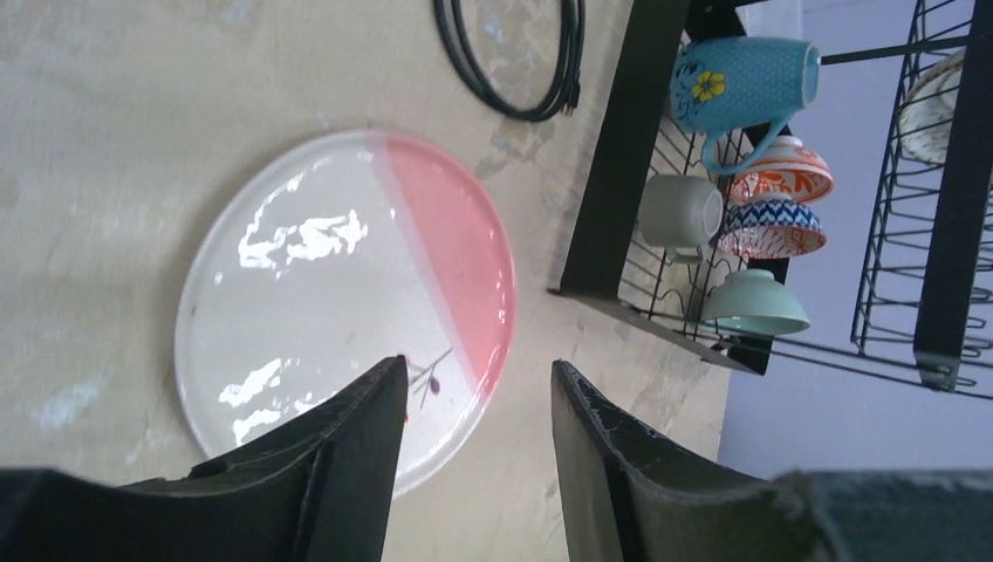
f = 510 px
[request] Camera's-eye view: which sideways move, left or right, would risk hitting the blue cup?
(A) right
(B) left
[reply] A
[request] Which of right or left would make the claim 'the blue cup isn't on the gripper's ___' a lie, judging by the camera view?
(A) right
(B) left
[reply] A
